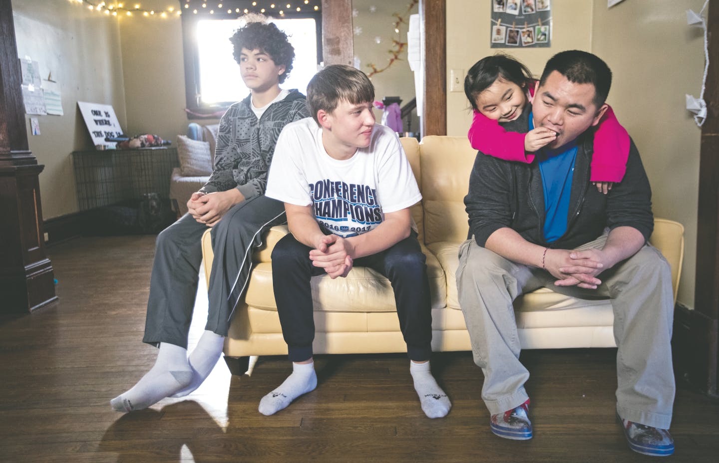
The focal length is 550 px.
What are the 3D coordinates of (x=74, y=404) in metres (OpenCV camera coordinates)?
(-0.89, 0.54, 1.72)

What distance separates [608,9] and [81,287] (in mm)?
3160

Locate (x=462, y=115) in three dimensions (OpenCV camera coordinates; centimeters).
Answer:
(55, -62, 297)

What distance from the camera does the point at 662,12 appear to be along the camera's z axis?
6.57 ft

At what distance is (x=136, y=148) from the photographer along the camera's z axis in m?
5.50

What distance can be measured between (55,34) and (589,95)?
4844mm

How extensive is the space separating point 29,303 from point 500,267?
7.91 ft

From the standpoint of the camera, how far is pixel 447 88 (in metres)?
2.95

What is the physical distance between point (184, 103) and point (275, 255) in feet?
16.9

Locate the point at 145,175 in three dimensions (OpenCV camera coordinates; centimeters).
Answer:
(-225, -59, 581)

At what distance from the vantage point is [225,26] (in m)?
6.29

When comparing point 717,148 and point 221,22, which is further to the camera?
point 221,22

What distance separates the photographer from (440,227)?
2.23 m

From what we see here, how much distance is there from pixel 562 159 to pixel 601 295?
1.34 ft

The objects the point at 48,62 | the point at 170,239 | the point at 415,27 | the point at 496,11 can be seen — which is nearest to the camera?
the point at 170,239

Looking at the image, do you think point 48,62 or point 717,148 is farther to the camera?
point 48,62

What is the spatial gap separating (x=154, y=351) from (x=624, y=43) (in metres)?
2.32

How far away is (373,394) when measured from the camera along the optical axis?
173 centimetres

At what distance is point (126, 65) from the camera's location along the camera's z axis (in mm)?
6180

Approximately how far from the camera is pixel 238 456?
1.40m

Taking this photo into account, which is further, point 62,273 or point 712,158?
point 62,273

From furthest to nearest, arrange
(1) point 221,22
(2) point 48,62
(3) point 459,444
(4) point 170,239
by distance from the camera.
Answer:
(1) point 221,22
(2) point 48,62
(4) point 170,239
(3) point 459,444

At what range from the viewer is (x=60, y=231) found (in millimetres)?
4738
